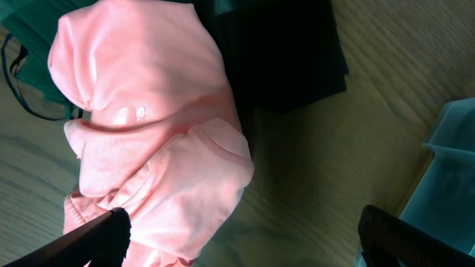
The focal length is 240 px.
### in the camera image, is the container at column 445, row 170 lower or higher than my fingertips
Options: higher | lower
higher

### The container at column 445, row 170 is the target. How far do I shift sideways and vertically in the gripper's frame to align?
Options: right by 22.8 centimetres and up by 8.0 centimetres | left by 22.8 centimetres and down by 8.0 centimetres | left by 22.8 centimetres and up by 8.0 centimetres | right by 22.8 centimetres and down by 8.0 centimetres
right by 22.8 centimetres and down by 8.0 centimetres

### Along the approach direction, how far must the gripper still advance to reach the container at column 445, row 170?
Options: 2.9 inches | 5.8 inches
5.8 inches

